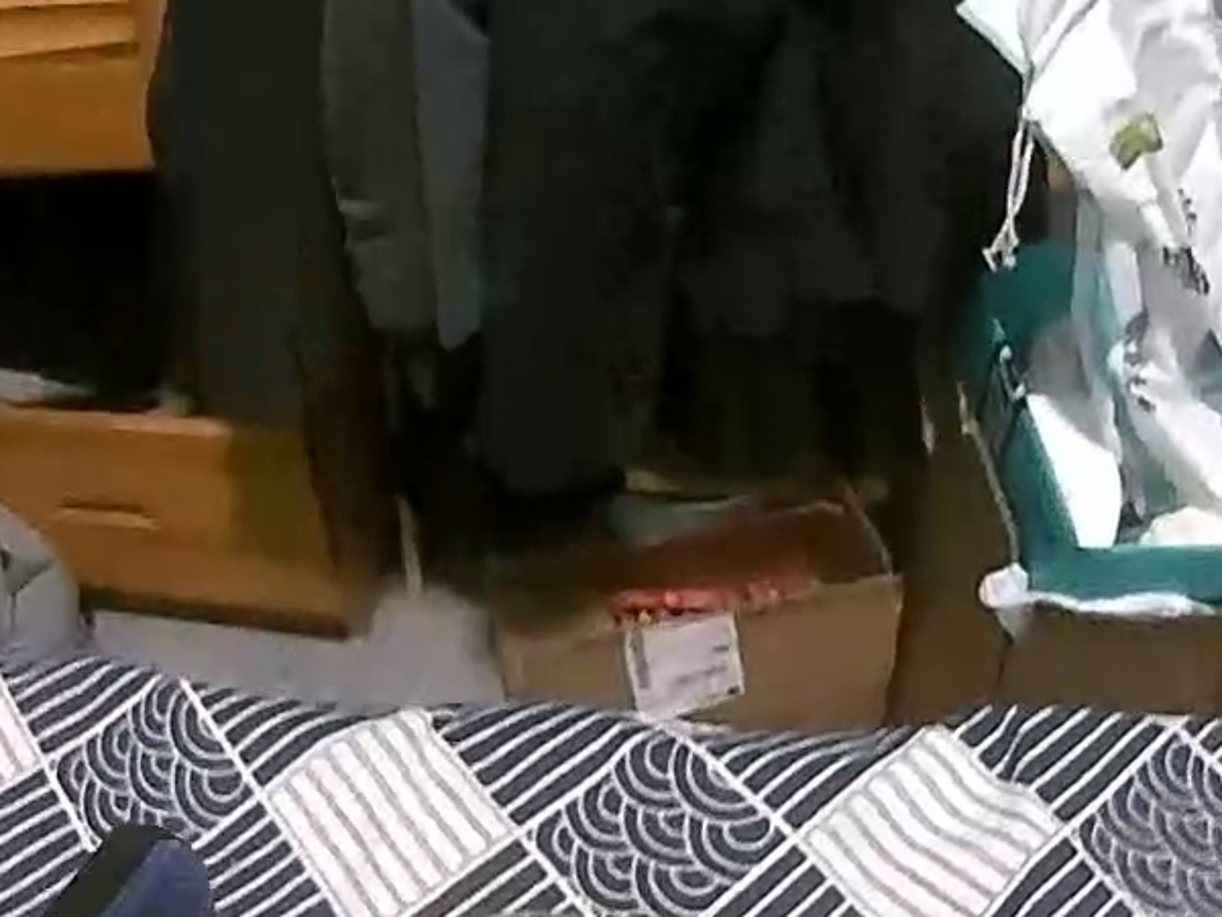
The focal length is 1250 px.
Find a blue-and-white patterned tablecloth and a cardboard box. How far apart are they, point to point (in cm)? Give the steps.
Blue-and-white patterned tablecloth: pixel (1139, 852), depth ≈ 44.1 cm
Cardboard box: pixel (711, 628), depth ≈ 82.8 cm
Difference across the image ≈ 17.0 cm
Depth difference = 82.8 - 44.1 = 38.7 cm
Total distance = sqrt(difference across the image^2 + depth difference^2) = sqrt(17.0^2 + 38.7^2) = 42.3 cm
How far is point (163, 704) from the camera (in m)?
0.467
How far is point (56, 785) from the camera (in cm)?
45.0
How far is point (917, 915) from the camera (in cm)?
42.5
